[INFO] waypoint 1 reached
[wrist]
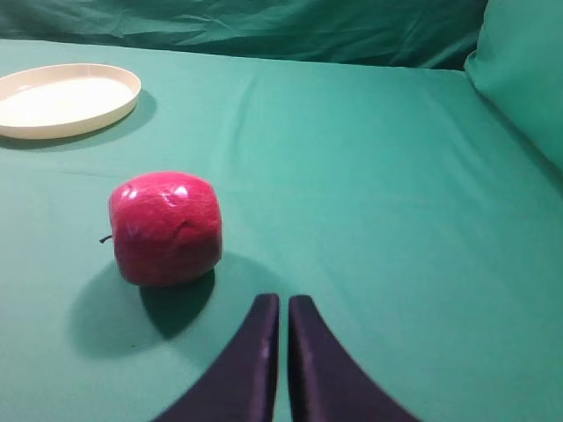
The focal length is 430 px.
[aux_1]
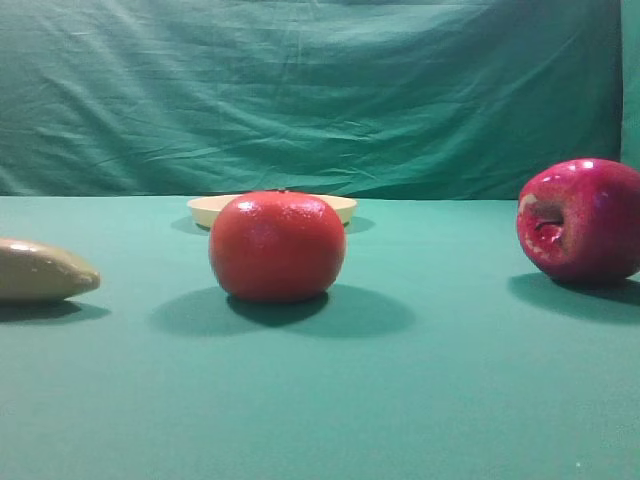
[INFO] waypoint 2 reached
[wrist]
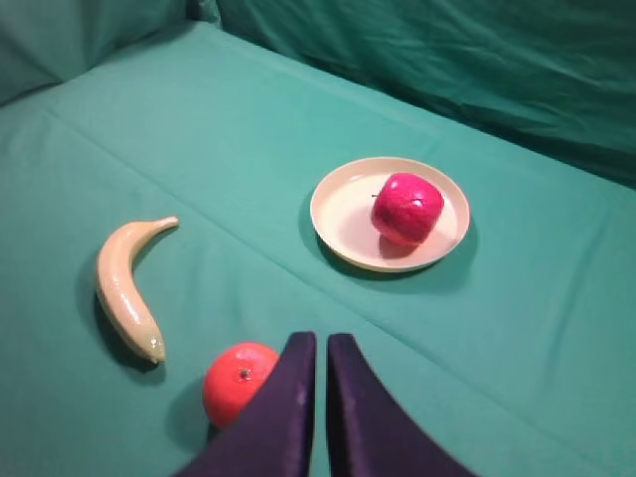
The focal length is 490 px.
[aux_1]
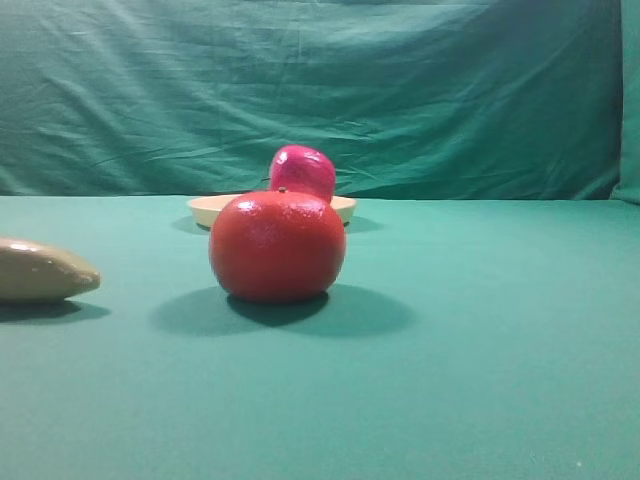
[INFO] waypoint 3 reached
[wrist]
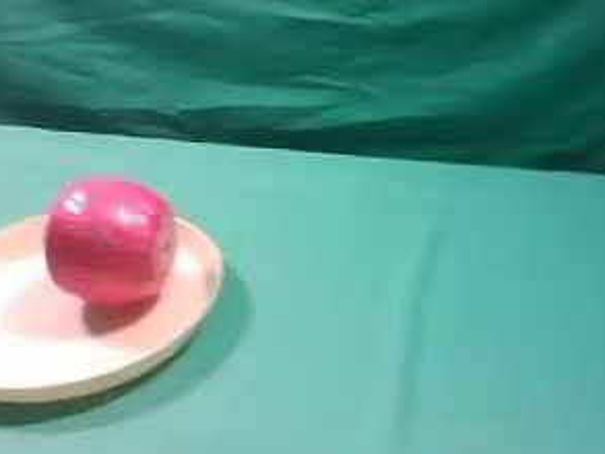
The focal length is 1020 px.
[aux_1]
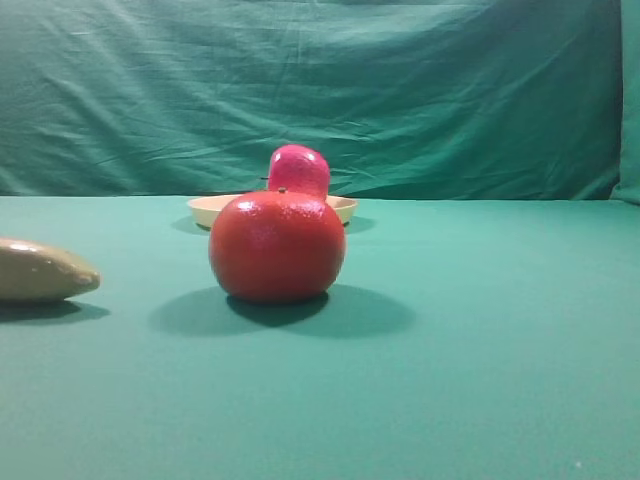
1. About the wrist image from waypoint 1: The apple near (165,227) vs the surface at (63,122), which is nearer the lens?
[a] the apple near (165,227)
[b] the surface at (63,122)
[a] the apple near (165,227)
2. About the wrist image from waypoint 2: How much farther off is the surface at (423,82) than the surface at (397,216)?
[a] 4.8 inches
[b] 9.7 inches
[b] 9.7 inches
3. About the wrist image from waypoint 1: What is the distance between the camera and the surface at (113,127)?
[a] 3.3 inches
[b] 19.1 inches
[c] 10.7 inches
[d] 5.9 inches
[b] 19.1 inches
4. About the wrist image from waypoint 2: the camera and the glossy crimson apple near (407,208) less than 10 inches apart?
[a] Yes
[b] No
[b] No
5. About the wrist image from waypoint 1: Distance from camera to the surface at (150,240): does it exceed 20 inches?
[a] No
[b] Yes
[a] No
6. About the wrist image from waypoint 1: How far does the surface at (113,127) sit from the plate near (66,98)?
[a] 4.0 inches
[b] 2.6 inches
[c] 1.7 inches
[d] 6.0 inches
[a] 4.0 inches
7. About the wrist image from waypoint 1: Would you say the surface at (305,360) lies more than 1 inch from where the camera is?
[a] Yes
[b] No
[a] Yes
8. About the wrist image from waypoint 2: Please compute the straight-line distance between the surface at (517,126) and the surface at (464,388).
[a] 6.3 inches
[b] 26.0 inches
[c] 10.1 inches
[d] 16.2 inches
[d] 16.2 inches
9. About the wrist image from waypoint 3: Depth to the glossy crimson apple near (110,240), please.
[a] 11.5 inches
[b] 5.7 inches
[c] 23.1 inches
[c] 23.1 inches
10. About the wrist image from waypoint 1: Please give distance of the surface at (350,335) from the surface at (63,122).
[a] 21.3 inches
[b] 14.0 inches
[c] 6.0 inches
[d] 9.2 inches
[b] 14.0 inches
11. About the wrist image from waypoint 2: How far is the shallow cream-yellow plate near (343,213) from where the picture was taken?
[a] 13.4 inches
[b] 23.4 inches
[b] 23.4 inches
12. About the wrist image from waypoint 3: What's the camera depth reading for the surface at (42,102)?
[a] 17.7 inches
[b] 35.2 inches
[b] 35.2 inches
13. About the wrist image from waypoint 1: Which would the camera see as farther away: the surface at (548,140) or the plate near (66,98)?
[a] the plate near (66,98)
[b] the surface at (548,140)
[a] the plate near (66,98)
